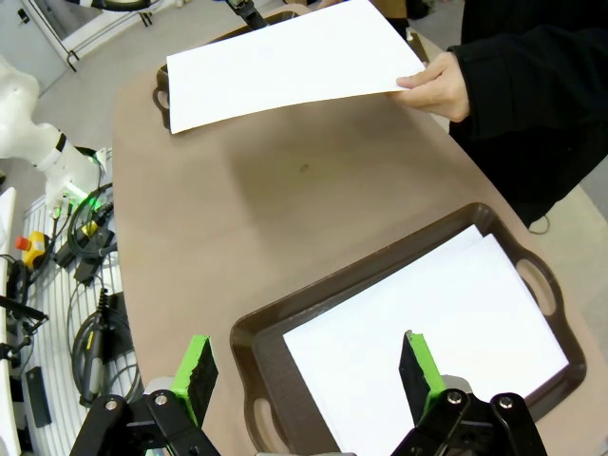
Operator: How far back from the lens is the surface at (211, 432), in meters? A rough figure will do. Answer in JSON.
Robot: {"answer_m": 0.38}
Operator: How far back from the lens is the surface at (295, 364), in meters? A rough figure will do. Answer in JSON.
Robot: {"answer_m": 0.40}
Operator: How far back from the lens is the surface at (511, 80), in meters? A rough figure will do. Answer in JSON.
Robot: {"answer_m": 0.31}
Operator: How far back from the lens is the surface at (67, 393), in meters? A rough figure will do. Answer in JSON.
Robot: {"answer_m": 0.59}
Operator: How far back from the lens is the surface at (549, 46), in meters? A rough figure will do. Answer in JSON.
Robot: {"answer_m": 0.28}
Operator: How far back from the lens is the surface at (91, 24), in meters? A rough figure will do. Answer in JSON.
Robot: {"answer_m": 2.79}
